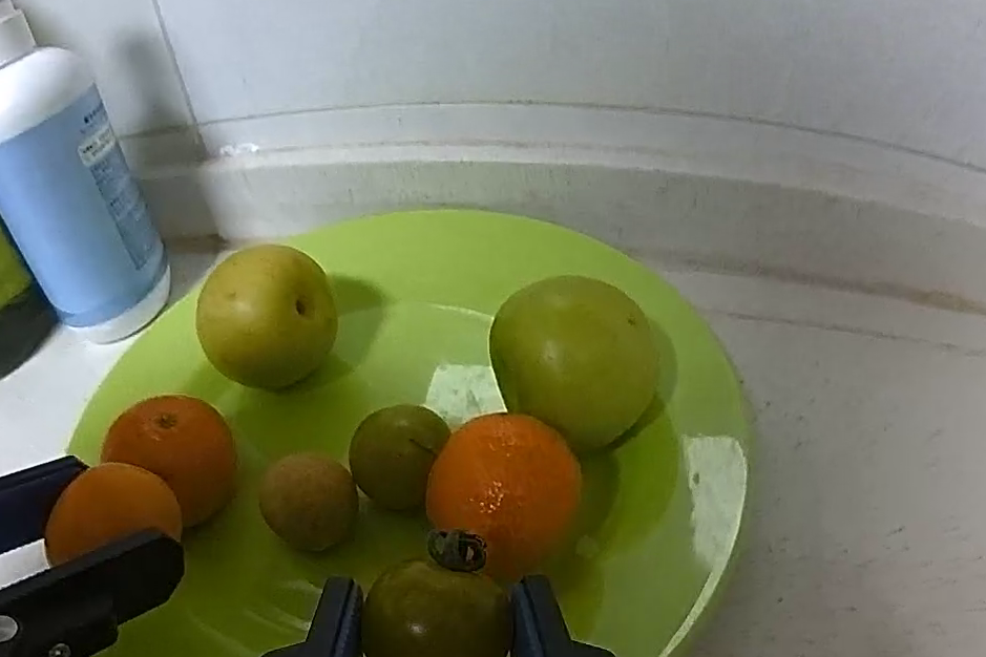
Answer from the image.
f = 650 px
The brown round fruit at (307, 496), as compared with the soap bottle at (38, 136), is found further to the right in the image.
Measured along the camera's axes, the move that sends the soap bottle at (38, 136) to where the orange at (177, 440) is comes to 3.0 inches right, 4.4 inches down and 0.8 inches back.
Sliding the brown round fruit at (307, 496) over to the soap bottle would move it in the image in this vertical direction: up.
